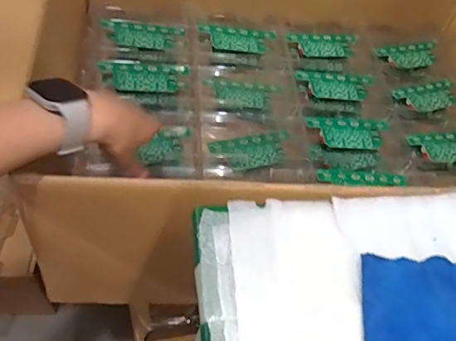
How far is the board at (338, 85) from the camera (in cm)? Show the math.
Opposite edges: (295, 75), (371, 81)
Real span ≈ 12.8 cm
Span in the image = √((371 − 295)² + (81 − 75)²) = 76 px
Focal length ≈ 460 px
Distance = focal length × real span ÷ span in the image = 460 × 12.8 ÷ 76 = 77.5 cm
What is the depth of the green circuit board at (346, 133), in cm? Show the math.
Opposite edges: (306, 125), (387, 128)
Real span ≈ 12.6 cm
Span in the image = √((387 − 306)² + (128 − 125)²) = 81 px
Distance = focal length × real span ÷ span in the image = 460 × 12.6 ÷ 81 = 71.6 cm
